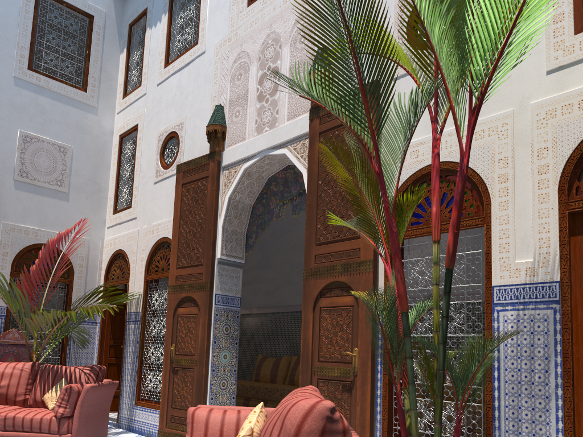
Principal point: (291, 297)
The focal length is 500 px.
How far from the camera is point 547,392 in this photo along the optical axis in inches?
88.2

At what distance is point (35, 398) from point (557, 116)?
400 centimetres

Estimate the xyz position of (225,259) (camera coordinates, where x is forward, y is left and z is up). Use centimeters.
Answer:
(421, 56, 32)

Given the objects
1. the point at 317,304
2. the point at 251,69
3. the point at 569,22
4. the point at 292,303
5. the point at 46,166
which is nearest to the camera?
the point at 569,22

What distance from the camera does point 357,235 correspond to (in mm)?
3050

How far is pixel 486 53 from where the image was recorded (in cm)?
166

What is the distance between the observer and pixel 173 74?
511 centimetres

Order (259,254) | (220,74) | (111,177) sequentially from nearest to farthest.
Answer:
(220,74) → (111,177) → (259,254)

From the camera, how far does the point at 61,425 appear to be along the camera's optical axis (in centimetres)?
356

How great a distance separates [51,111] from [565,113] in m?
5.23

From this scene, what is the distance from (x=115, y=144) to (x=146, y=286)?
203 cm

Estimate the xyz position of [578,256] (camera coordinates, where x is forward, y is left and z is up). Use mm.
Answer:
(2240, -1288, 181)

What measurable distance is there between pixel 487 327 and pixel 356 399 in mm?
870

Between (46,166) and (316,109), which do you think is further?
(46,166)

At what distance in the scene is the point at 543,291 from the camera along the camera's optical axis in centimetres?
230

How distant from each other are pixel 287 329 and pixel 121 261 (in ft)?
7.83

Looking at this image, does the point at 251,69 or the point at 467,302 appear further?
the point at 467,302

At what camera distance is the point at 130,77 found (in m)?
5.92

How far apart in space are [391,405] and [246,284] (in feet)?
16.2

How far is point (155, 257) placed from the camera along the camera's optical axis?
499 centimetres

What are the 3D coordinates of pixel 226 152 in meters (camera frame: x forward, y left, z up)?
(4.24, 0.55, 1.23)

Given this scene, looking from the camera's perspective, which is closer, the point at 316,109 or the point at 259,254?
the point at 316,109

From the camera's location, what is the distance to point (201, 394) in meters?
4.03
